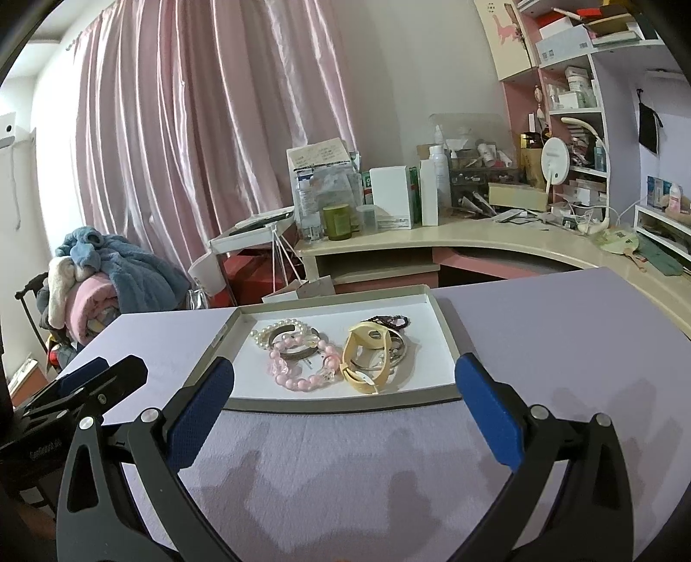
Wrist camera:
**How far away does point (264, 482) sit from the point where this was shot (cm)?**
approximately 16.8 cm

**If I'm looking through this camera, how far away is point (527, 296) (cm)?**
approximately 33.7 cm

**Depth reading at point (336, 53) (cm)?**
approximately 72.5 cm

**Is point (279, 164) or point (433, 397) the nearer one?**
point (433, 397)

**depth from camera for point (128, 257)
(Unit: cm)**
approximately 90.9 cm

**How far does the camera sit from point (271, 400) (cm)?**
approximately 22.8 cm

